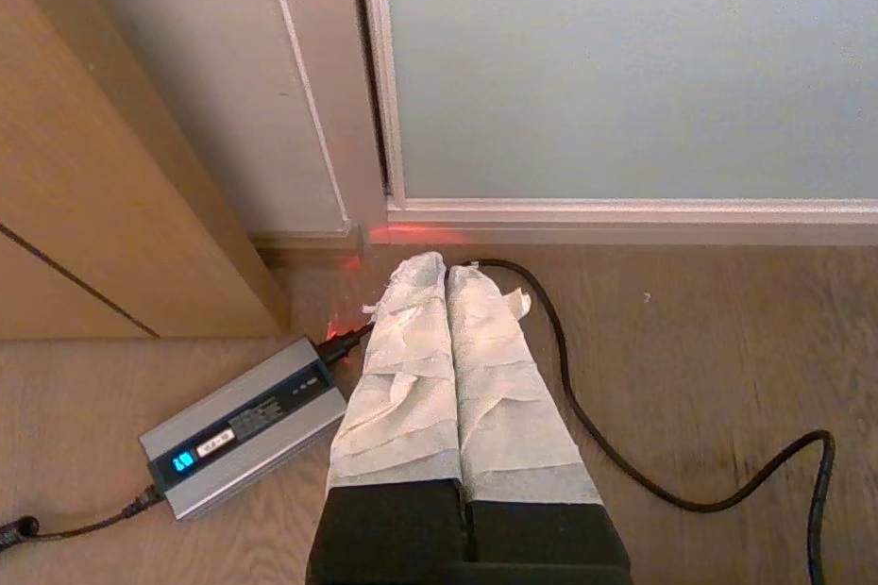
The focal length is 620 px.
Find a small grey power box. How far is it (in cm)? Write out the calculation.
Location: (243, 430)
Edges: (155, 484), (332, 377)
Apparent span = sqrt((332 - 155)^2 + (484 - 377)^2) = 207 px
Real span: about 22.1 cm
Distance = focal length * real span / apparent span = 620 * 22.1 / 207 = 66.2 cm
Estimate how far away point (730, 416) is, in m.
0.692
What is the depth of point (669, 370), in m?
0.715
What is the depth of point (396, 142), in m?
0.616
